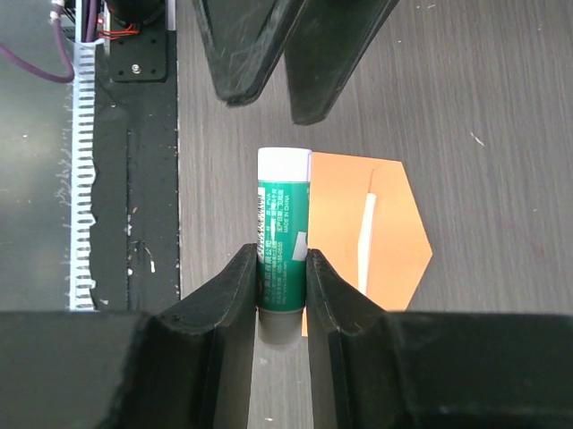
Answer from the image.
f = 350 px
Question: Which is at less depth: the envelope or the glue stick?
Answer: The glue stick.

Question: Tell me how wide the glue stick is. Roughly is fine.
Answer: About 2 cm.

